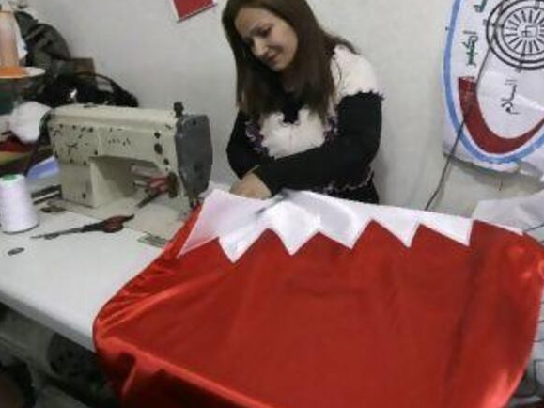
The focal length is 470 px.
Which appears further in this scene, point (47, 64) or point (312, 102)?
point (47, 64)

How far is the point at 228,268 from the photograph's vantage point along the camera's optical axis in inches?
33.7

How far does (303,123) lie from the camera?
1290mm

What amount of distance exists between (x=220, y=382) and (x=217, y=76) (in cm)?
136

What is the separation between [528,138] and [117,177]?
1.12 m

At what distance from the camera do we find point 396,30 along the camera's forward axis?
133 cm

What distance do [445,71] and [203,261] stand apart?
0.86 metres

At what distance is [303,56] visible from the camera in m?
1.22

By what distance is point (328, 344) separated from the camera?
67 cm

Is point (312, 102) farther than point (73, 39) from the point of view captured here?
No

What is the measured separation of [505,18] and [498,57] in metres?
0.10

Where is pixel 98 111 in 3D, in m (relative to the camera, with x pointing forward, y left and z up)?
(1.25, 0.45, 0.24)

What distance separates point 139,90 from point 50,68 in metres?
0.42

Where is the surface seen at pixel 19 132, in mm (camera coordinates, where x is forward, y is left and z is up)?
(1894, 969, 278)

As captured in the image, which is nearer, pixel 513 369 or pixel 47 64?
pixel 513 369

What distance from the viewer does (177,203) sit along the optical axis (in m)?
1.19

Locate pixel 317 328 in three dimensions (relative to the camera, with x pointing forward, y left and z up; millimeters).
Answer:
(699, -67, -183)

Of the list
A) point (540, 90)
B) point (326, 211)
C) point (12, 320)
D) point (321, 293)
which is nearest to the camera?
point (321, 293)

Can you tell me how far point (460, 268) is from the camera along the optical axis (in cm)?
77

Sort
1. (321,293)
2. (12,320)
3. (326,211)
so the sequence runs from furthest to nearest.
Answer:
(12,320) > (326,211) > (321,293)

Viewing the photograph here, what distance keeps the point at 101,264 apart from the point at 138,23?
1267 millimetres

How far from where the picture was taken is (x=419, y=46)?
51.4 inches

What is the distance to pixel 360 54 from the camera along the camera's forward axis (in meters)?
1.34
